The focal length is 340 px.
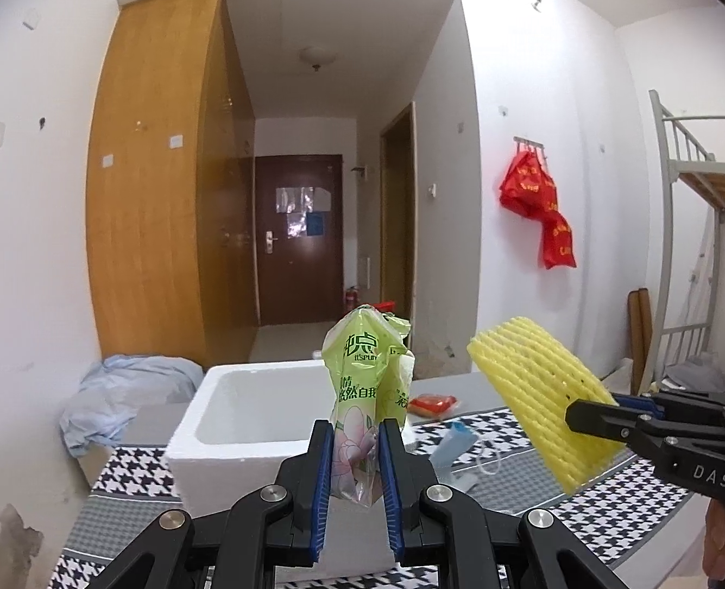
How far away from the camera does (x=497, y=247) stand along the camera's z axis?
151.2 cm

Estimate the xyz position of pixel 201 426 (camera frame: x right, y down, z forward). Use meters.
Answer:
(-0.129, 0.102, 0.229)

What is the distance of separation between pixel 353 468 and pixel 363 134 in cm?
390.1

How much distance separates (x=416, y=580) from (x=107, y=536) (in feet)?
1.152

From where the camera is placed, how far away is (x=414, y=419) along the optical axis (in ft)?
1.721

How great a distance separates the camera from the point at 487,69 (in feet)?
4.433

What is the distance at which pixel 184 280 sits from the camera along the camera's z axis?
132.9 cm

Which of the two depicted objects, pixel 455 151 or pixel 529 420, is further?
pixel 455 151

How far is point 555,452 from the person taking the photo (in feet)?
0.477

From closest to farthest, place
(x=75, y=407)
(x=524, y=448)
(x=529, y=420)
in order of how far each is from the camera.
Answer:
1. (x=529, y=420)
2. (x=524, y=448)
3. (x=75, y=407)

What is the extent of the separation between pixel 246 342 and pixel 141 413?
2.303m

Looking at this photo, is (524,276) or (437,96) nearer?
(524,276)

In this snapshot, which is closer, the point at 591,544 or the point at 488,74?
the point at 591,544

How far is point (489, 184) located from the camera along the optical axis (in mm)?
1451

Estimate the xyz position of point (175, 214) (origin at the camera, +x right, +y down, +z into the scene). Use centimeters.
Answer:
(-80.5, -37.7, 127.3)

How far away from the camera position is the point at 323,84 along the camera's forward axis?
2802mm

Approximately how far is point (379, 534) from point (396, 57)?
9.597ft

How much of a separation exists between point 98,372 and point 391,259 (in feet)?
8.044

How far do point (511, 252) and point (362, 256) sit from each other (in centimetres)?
239.8

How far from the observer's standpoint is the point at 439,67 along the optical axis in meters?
1.680

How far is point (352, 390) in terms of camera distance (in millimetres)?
113

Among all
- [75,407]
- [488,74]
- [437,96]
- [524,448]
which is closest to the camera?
[524,448]

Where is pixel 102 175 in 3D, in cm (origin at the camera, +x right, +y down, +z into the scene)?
(-119.0, -61.2, 114.0)
